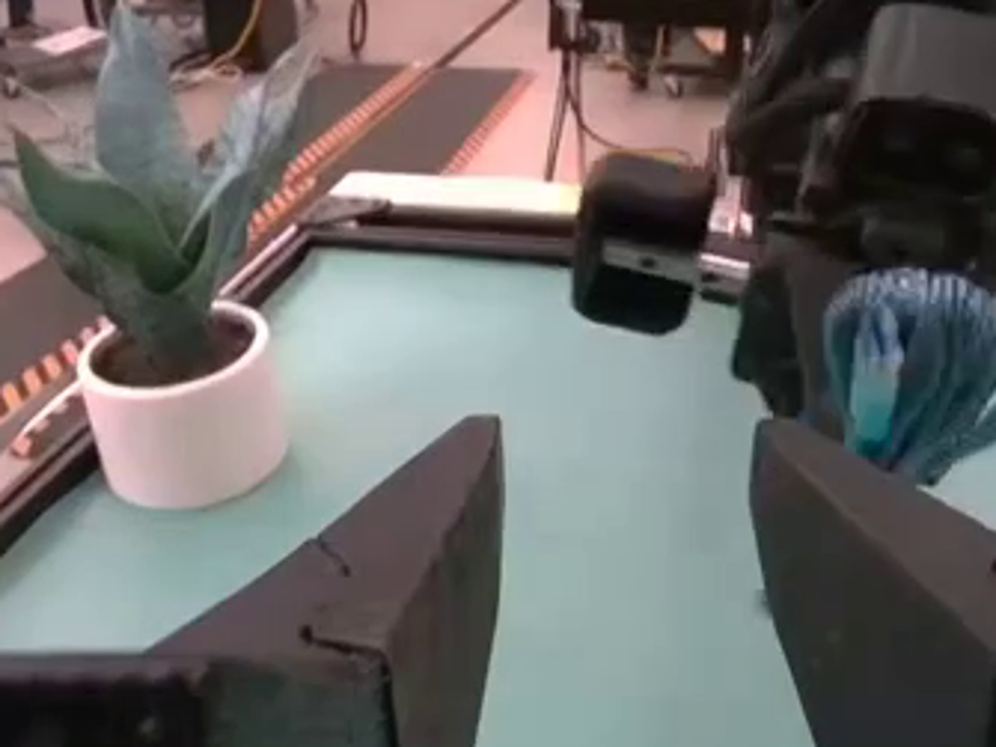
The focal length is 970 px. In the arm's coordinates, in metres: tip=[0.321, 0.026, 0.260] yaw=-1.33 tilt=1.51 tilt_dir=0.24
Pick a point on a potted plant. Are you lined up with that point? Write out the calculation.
Potted plant: pixel (135, 218)
Going straight down, the gripper lands: below the image
Gap right in the image ~ -0.199 m
Gap up in the image ~ 0.323 m
Image right, in the arm's axes = (cos(yaw), sin(yaw)) = (cos(-1.33), sin(-1.33)) = (0.238, -0.971)
Image up, in the arm's axes = (-sin(yaw), cos(yaw)) = (0.971, 0.238)
Move = gap right * image right + gap up * image up = -0.199 * (0.238, -0.971) + 0.323 * (0.971, 0.238) = (0.266, 0.270) m
New position = tip + move = (0.321, 0.026) + (0.266, 0.270) = (0.587, 0.296) m
Length of the move = sqrt(0.266**2 + 0.270**2) = 0.379 m
Lined up (within 0.02 m)? 0.379 >= 0.02, so no
